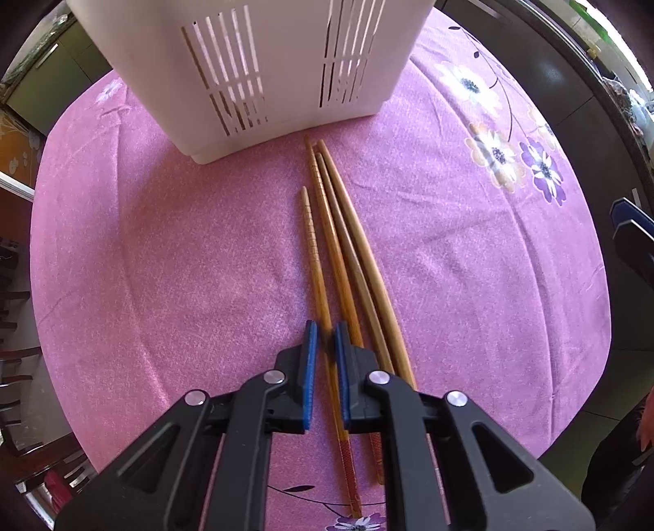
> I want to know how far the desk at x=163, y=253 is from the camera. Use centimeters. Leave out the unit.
12.9
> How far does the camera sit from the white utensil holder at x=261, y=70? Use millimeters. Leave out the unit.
80
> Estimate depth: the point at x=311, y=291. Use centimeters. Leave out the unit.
13.2
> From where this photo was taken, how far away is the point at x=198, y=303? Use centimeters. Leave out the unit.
12.6
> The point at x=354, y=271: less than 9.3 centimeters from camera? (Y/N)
N
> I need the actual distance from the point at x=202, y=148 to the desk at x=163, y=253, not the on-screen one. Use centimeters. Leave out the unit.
6.6
